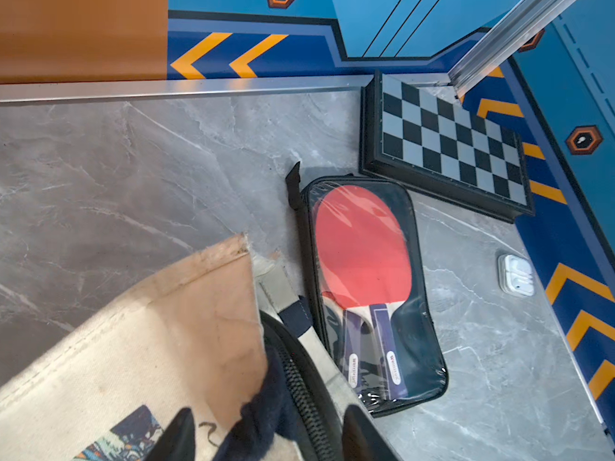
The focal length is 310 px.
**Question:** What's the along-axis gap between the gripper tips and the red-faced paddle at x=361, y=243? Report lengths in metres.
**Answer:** Approx. 0.306 metres.

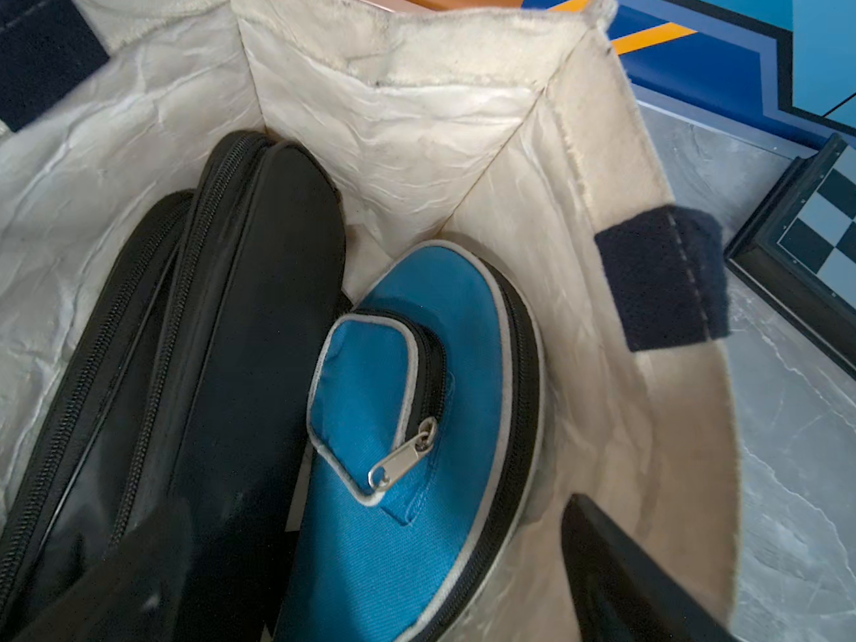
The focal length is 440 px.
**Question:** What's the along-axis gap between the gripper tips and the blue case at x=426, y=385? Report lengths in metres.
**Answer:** Approx. 0.094 metres.

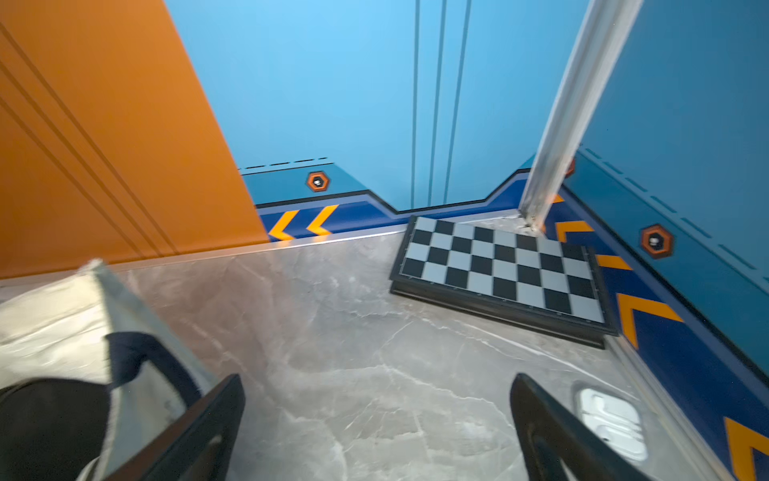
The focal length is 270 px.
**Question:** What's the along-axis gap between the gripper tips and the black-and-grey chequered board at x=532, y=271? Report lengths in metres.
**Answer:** Approx. 0.304 metres.

